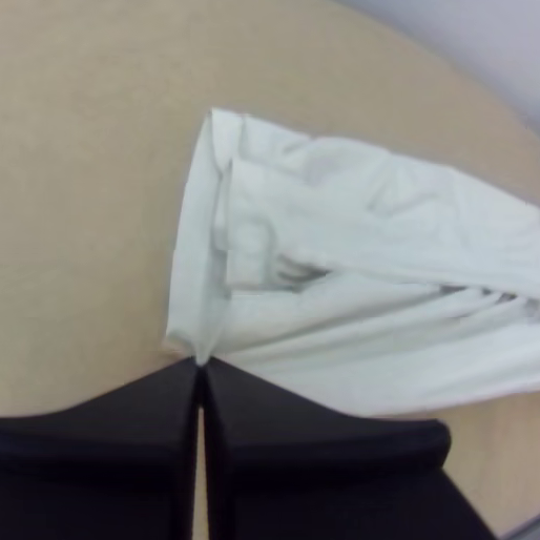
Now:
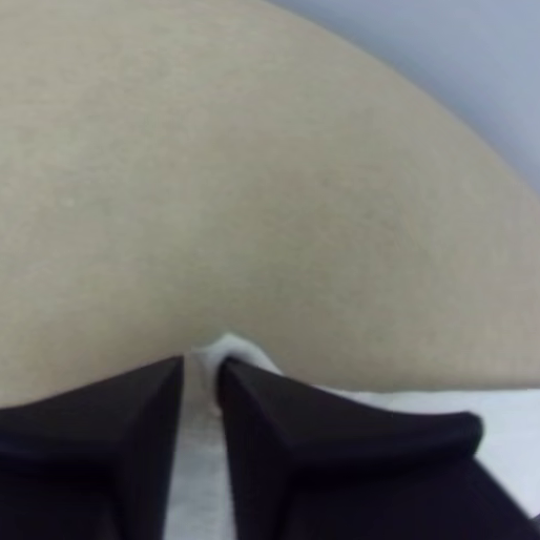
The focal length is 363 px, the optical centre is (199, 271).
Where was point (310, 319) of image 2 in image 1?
[254, 92]
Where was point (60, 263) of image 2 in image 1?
[116, 74]
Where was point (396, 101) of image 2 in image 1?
[300, 2]
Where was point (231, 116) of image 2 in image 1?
[194, 14]
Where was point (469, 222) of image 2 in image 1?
[365, 60]
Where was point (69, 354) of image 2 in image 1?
[126, 108]
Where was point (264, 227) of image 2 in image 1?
[220, 56]
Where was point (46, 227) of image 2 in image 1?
[106, 62]
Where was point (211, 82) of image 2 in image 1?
[181, 1]
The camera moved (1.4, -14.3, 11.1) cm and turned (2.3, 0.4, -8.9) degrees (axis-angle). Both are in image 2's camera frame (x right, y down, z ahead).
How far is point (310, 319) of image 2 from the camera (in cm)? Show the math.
Match in image 1: (254, 92)
Lens distortion: too large to triangulate
Estimated depth ≈ 15.4 cm
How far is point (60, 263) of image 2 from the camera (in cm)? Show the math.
Match in image 1: (116, 74)
Lens distortion: too large to triangulate
Estimated depth ≈ 13.5 cm
